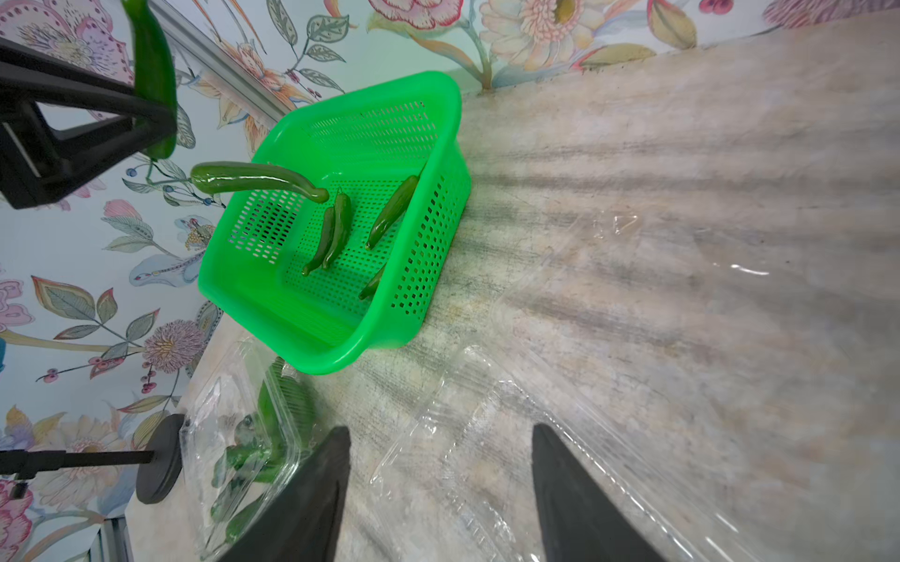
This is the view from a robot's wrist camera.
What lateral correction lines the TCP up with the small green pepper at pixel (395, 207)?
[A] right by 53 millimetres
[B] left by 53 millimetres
B
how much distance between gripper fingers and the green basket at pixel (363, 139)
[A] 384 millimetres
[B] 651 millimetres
A
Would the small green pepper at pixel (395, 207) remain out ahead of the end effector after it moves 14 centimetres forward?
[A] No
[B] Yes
B
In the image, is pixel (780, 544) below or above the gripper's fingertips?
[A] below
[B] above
A
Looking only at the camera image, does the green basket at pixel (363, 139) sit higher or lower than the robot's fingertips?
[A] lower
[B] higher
B
